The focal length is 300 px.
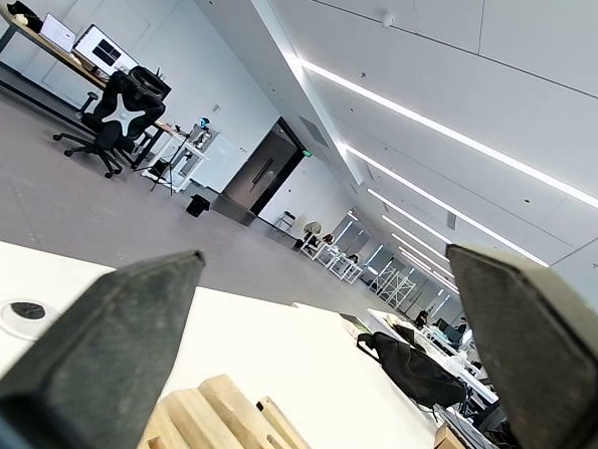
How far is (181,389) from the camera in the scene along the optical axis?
0.317m

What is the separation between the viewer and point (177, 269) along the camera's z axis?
0.258ft

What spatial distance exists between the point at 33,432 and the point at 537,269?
0.091m

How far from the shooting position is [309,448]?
1.191 ft

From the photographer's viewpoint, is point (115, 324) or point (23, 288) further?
point (23, 288)

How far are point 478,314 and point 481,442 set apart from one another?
106.4 centimetres

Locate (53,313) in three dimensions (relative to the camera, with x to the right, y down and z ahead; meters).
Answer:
(-0.265, 0.097, 0.334)

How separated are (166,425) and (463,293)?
0.304 metres

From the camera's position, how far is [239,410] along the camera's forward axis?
34.4 cm

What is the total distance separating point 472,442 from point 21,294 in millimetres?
1007

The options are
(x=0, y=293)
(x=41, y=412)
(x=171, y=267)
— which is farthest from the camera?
(x=0, y=293)

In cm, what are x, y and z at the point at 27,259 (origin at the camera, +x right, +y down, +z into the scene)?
(-32.8, 4.3, 37.9)

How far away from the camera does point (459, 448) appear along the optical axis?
2.265 feet

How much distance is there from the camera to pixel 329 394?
24.08 inches

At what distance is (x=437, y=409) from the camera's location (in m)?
0.822

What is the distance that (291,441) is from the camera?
13.96 inches

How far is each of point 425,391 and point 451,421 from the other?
0.096 m

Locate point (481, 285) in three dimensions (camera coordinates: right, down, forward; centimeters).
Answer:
(4.5, 1.5, 7.3)

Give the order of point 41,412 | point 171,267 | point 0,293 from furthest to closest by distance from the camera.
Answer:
point 0,293, point 171,267, point 41,412

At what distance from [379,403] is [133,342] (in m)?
0.868

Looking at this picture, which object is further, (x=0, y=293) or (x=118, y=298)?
(x=0, y=293)

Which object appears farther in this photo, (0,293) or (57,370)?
(0,293)

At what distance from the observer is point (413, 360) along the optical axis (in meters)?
0.926
